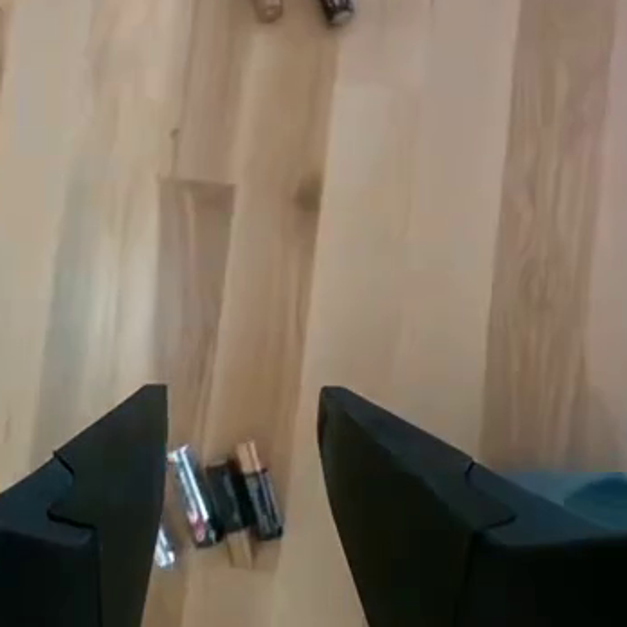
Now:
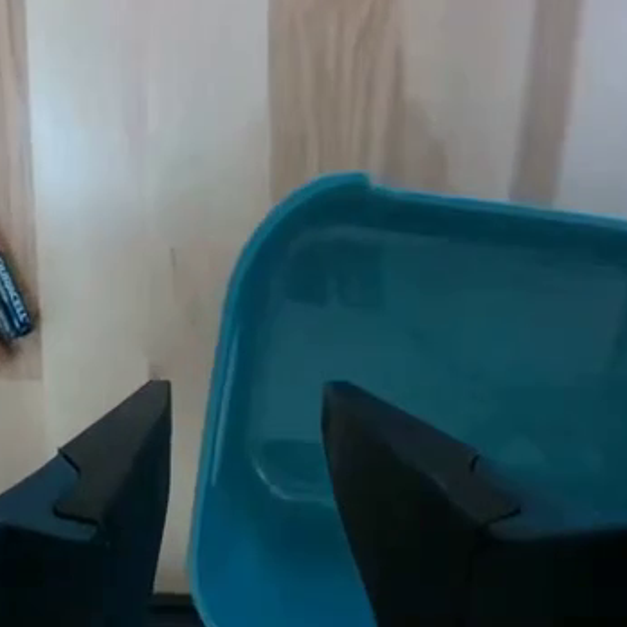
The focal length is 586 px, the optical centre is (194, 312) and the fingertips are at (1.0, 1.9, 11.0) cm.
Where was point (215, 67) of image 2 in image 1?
[448, 348]
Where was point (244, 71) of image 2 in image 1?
[469, 353]
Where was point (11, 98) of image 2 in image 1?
[290, 348]
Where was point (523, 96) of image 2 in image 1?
out of view
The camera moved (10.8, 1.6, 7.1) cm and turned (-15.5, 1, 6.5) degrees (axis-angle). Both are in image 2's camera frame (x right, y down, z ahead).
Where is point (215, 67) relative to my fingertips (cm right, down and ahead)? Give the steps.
Same point in image 1: (448, 348)
Lens distortion: small
Corrected for the turn = (448, 348) rotated by (15.5, -1, -6.5) degrees = (436, 159)
Parallax in x = 436 - 215 = 221 px
Pixels from centre = 436 - 194 = 242 px
Depth = (focal length * move right - pixels from centre * move ahead) / parallax = (586 * 10.8 - 242 * 7.1) / 221 = (6328.8 - 1718.2) / 221 = 4610.6 / 221 = 20.9 cm
Right of the camera = (x - centre x) * depth / focal length = (215 - 194) * 20.9 / 586 = 0.7 cm
Down from the camera = (y - centre y) * depth / focal length = (67 - 312) * 20.9 / 586 = -8.7 cm
From the fingertips = (right, down, depth) - fingertips = (0.7, -8.7, 20.9) - (1.0, 1.9, 11.0) = (-0.3, -10.6, 9.9) cm
If I closed now, would that point be between the fingertips? no
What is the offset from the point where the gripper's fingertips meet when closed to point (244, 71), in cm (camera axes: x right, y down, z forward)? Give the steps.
Same point in image 1: (469, 353)
Lens distortion: small
Corrected for the turn = (469, 353) rotated by (15.5, -1, -6.5) degrees = (457, 162)
Parallax in x = 457 - 244 = 213 px
Pixels from centre = 457 - 194 = 263 px
Depth = (focal length * move right - pixels from centre * move ahead) / parallax = (586 * 10.8 - 263 * 7.1) / 213 = (6328.8 - 1867.3) / 213 = 4461.5 / 213 = 20.9 cm
Right of the camera = (x - centre x) * depth / focal length = (244 - 194) * 20.9 / 586 = 1.8 cm
Down from the camera = (y - centre y) * depth / focal length = (71 - 312) * 20.9 / 586 = -8.6 cm
From the fingertips = (right, down, depth) - fingertips = (1.8, -8.6, 20.9) - (1.0, 1.9, 11.0) = (0.8, -10.5, 9.9) cm
If I closed now, would that point be between the fingertips? no
